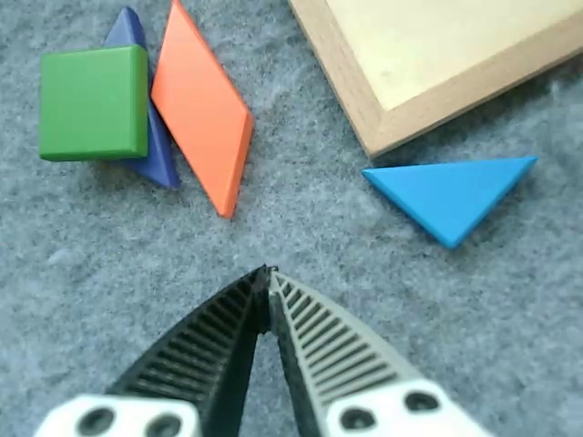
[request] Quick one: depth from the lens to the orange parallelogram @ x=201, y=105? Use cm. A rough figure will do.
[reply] 13
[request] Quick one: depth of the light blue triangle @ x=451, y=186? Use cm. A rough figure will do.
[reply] 11
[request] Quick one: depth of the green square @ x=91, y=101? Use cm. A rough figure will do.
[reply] 13
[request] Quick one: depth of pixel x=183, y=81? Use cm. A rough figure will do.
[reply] 13
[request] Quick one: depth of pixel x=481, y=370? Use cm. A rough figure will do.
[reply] 12
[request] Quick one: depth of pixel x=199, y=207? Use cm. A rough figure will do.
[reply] 14
